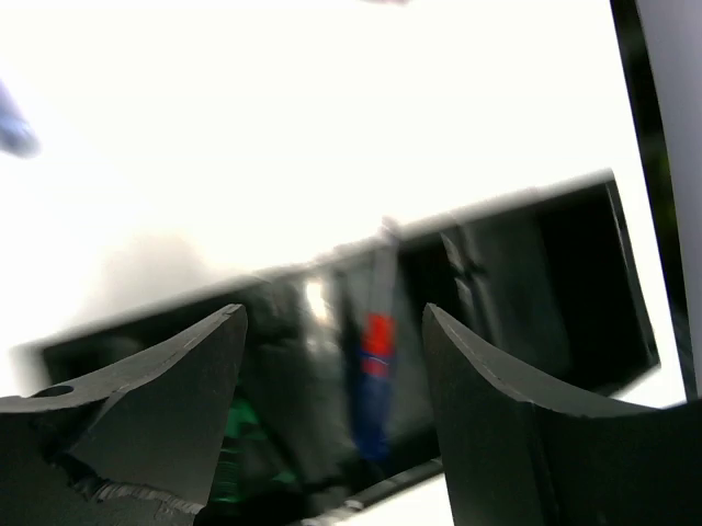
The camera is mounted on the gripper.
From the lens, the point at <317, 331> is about 26 cm away.
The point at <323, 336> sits 26 cm from the camera.
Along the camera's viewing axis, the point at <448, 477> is 12 cm out.
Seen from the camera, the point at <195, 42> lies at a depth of 30 cm.
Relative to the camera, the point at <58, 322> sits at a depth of 28 cm.
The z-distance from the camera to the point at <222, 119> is 31 cm.
